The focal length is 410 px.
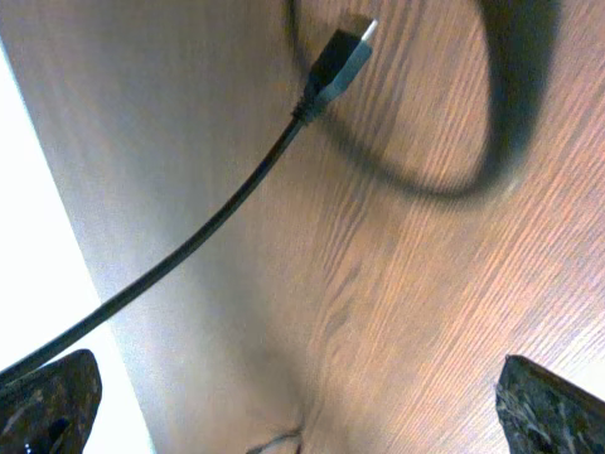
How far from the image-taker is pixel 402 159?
22.5cm

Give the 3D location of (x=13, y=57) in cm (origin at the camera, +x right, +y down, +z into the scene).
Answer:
(-29.8, -17.5, 41.7)

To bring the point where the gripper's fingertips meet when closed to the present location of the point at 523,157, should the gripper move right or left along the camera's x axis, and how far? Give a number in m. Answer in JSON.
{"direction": "right", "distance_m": 0.103}

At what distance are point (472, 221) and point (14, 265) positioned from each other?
22.13 inches

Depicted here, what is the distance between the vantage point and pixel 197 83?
0.285 meters

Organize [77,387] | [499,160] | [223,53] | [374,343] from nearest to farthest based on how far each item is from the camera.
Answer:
[77,387] → [499,160] → [223,53] → [374,343]

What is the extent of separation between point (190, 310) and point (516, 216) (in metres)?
0.385

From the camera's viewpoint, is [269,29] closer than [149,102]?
Yes

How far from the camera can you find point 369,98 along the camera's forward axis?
218mm

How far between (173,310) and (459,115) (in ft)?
1.417

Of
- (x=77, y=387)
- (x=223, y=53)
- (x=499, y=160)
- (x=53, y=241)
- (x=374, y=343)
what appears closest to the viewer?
(x=77, y=387)

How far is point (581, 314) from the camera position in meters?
0.212

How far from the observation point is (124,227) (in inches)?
18.70

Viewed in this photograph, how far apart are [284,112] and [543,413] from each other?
8.42 inches

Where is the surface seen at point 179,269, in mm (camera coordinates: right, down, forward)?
(-134, 46, 447)

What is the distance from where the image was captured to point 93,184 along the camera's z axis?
0.462m

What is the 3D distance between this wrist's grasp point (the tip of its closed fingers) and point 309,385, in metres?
0.344

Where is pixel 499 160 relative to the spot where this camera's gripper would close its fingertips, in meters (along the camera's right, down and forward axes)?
(0.095, -0.066, 0.101)

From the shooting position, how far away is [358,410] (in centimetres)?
38.6

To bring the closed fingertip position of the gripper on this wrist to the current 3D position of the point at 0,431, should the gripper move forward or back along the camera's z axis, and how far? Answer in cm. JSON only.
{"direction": "back", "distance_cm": 3.0}

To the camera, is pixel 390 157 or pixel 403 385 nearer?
pixel 390 157

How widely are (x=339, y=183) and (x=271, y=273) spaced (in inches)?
4.92

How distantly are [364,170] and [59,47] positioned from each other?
0.305m

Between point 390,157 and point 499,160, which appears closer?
point 499,160

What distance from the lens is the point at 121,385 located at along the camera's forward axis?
2.730ft

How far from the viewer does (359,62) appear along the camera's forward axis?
0.207 meters

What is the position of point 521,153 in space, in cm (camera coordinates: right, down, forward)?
(10.1, -3.4, 18.8)
